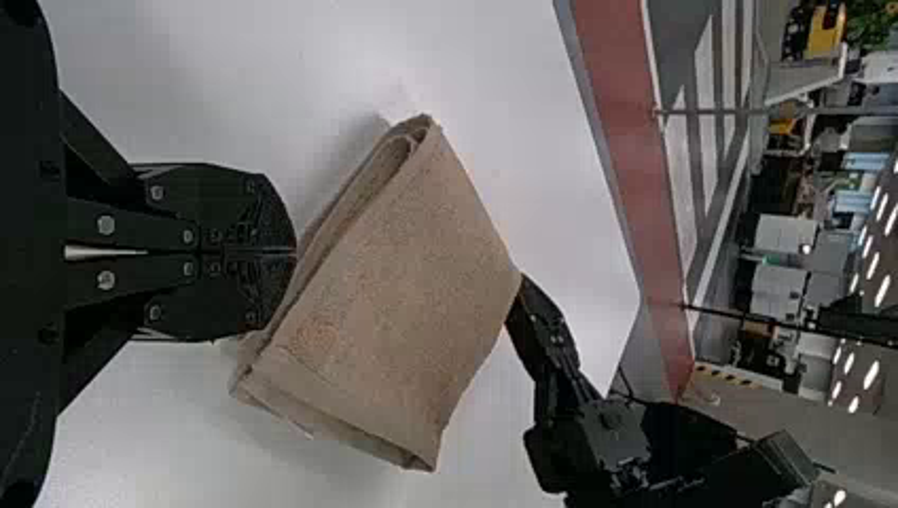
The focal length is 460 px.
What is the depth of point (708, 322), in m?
6.627
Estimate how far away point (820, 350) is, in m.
7.355
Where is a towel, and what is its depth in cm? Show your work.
Pixel: (392, 295)
Edges: (324, 435), (458, 158)
Size in pixels = sqrt((458 - 324)^2 + (435 - 158)^2) = 308 px
True size: about 20.1 cm
Depth = focal length * true size / size in pixels = 460 * 20.1 / 308 = 30.0 cm
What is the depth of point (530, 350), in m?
0.387
